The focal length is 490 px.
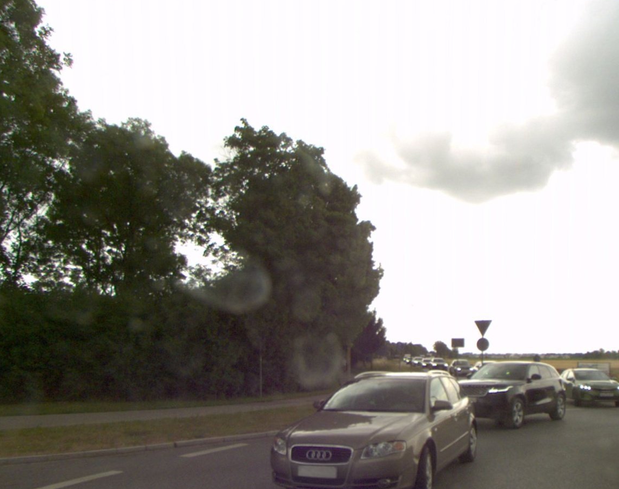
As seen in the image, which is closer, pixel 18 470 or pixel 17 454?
pixel 18 470

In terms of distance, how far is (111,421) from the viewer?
1407cm

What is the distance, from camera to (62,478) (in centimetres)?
745

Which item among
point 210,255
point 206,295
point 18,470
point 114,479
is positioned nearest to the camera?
point 114,479

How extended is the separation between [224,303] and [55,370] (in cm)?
636

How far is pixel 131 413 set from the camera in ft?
52.3

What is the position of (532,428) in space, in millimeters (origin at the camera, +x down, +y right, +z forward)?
(4777, 5991, 11925)

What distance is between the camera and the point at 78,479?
24.1ft

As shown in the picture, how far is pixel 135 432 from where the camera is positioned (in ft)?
38.0

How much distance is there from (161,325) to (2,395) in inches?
231

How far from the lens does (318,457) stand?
445 centimetres

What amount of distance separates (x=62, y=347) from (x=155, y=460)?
1100 cm

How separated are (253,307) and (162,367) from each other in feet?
15.9

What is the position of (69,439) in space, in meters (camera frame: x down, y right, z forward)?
(4.29, -5.26, 10.79)

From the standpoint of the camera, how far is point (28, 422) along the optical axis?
14.1 meters

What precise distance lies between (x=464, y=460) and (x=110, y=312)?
16219 mm

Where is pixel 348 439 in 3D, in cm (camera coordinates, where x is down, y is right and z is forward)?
(210, 43, 507)

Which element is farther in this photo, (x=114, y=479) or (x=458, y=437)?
(x=114, y=479)

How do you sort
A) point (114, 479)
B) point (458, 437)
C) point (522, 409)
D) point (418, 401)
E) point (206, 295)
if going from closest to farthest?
point (458, 437)
point (418, 401)
point (114, 479)
point (522, 409)
point (206, 295)

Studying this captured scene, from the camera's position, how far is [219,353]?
19.3m

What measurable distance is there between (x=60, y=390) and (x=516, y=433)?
15.9m

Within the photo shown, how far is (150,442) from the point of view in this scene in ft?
33.7
